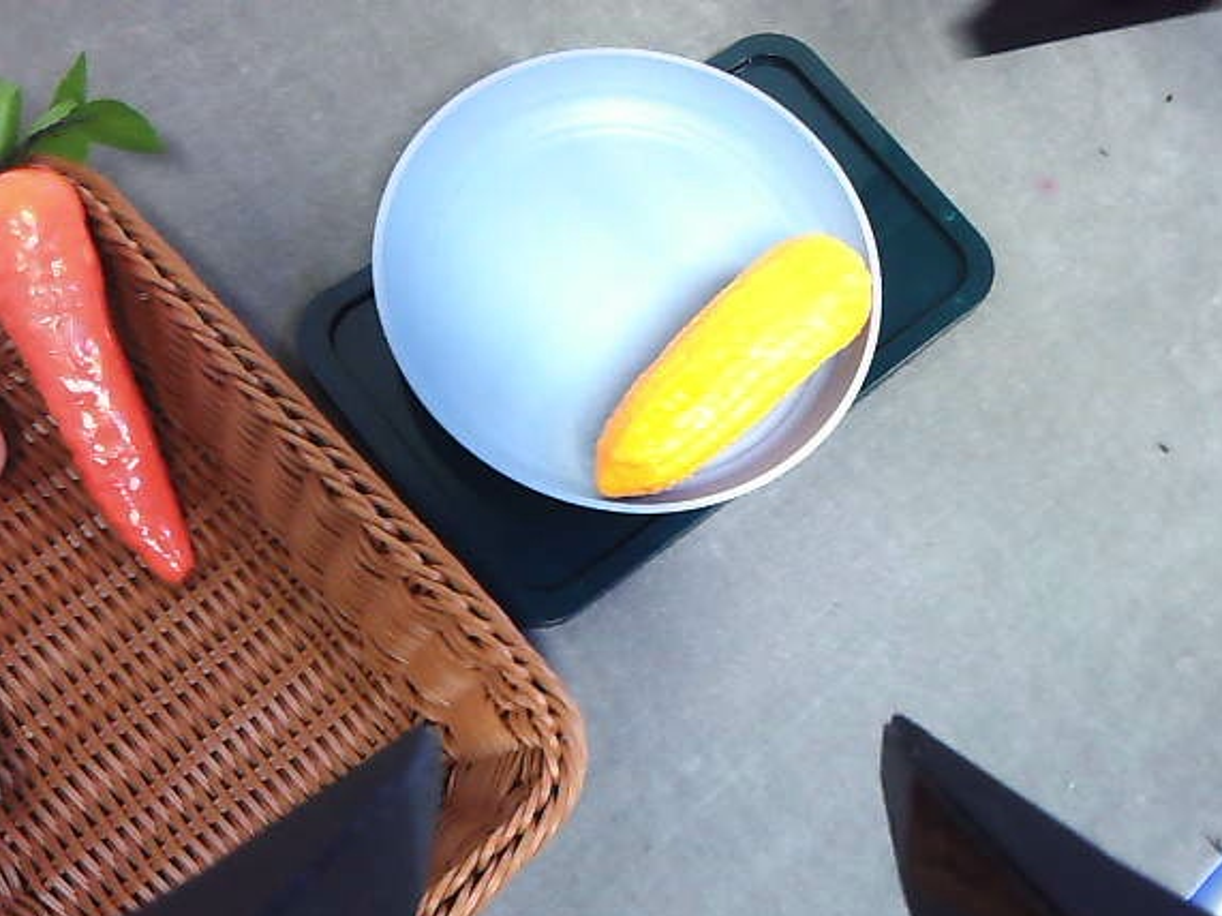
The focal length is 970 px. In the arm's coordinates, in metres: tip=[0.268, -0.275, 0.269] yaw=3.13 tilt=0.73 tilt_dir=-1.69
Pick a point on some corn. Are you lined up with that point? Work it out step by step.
Corn: at (735, 364)
Spot straight below the gripper: (606, 844)
Error right in the picture ~ 0.042 m
Error up in the picture ~ 0.163 m
Picture right, in the arm's axes = (cos(yaw), sin(yaw)) = (cos(3.13), sin(3.13)) = (-1.000, 0.012)
Picture up, in the arm's axes = (-sin(yaw), cos(yaw)) = (-0.012, -1.000)
Move = error right * picture right + error up * picture up = 0.042 * (-1.000, 0.012) + 0.163 * (-0.012, -1.000) = (-0.044, -0.162) m
Goal = tip + move = (0.268, -0.275) + (-0.044, -0.162) = (0.224, -0.437) m
Length of the move = sqrt((-0.044)**2 + (-0.162)**2) = 0.168 m
Lined up (within 0.02 m)? 0.168 >= 0.02, so no
